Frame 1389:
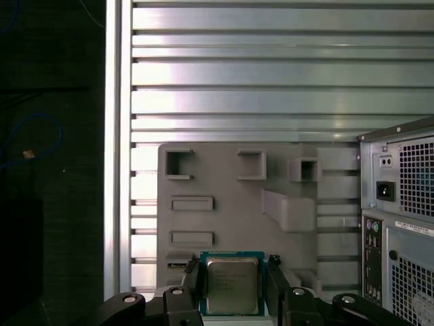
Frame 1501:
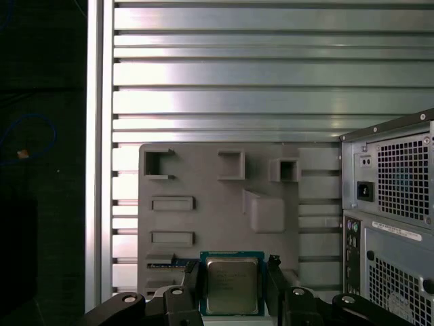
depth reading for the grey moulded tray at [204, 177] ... 36.7 cm.
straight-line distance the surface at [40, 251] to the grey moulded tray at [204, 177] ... 119.2 cm.
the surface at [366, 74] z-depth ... 37.8 cm.
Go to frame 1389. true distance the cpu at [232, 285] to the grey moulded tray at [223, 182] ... 22.3 cm.
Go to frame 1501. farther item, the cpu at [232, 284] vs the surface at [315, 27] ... The surface at [315, 27].
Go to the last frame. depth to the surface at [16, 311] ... 119.2 cm.
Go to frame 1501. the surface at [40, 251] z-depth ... 119.7 cm.
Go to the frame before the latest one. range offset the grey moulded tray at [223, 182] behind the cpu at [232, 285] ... 21.8 cm.
